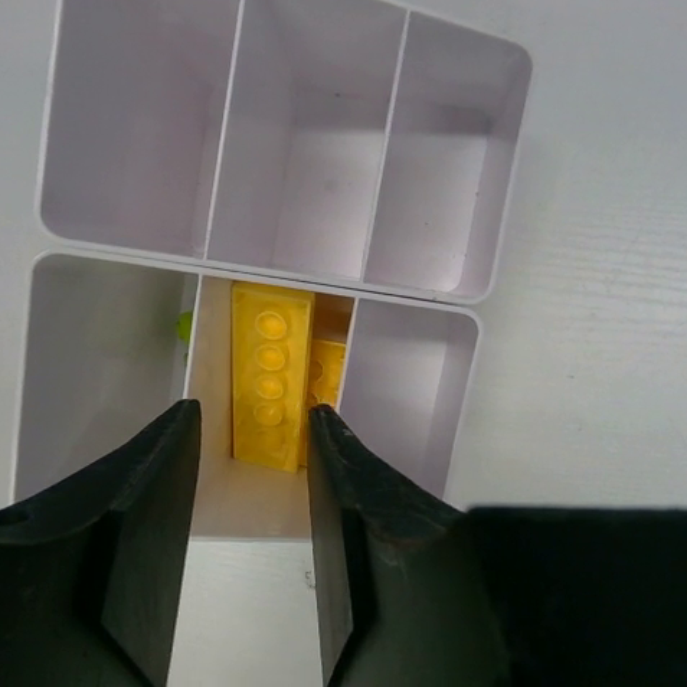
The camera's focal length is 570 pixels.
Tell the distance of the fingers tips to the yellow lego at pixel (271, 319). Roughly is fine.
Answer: 8 cm
